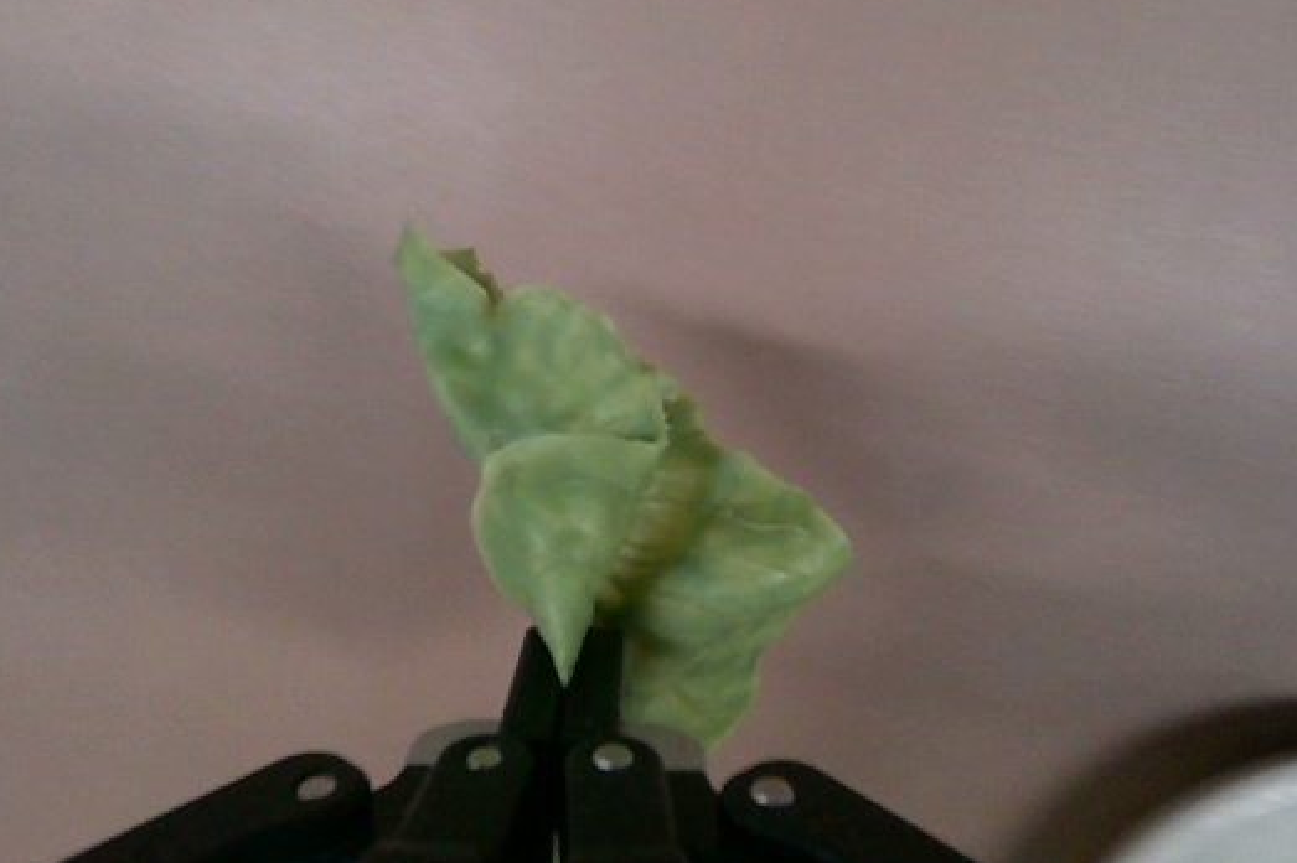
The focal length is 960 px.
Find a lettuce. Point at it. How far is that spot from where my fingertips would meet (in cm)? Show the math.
Where the fingertips would meet: at (572, 713), depth ≈ 16.4 cm
Lettuce: at (616, 519), depth ≈ 14.8 cm
Forward = object depth − fingertip depth = 14.8 − 16.4 = -1.6 cm
Right of the fingertips ≈ 0.8 cm
Down from the fingertips ≈ -3.6 cm
Total distance = √(forward² + right² + down²) = √((-1.6)² + 0.8² + (-3.6)²) = 4.0 cm
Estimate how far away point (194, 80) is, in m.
0.289
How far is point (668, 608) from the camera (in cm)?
15.6
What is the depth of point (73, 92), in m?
0.293
